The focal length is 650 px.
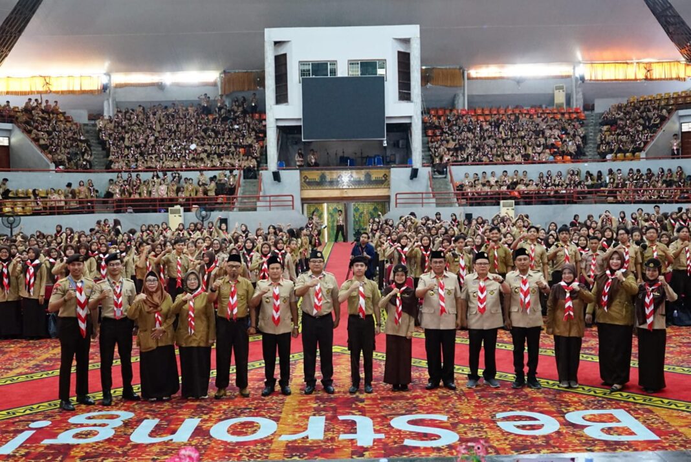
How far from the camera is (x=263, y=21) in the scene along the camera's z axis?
103 ft

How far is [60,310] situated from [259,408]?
2.62 meters

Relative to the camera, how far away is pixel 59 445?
20.7 feet

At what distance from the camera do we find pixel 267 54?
98.1 feet

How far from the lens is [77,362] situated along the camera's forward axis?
7766 mm

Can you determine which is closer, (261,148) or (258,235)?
(258,235)

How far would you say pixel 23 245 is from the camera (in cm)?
1308

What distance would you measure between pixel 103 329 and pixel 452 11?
27002 mm

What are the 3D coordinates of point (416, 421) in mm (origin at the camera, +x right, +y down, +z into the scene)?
(750, 1999, 6797)

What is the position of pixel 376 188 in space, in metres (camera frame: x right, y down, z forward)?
(1.42, -1.92, 29.36)

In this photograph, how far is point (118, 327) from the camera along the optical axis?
7.73 metres

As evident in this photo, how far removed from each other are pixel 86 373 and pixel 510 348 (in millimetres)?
6199

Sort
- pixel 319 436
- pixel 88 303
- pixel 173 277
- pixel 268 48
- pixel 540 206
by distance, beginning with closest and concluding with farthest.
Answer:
pixel 319 436 → pixel 88 303 → pixel 173 277 → pixel 540 206 → pixel 268 48

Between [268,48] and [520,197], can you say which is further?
[268,48]

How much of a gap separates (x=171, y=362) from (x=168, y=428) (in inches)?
48.4

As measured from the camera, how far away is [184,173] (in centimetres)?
2742

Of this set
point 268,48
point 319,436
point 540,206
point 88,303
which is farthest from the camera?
point 268,48

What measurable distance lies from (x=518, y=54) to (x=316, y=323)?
31.5 meters

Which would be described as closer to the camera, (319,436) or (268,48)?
(319,436)

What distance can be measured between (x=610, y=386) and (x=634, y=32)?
97.6 feet

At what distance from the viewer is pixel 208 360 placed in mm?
7926

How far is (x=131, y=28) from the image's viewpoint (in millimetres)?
31500

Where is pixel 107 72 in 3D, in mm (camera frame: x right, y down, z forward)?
(-13520, -9032, 36844)
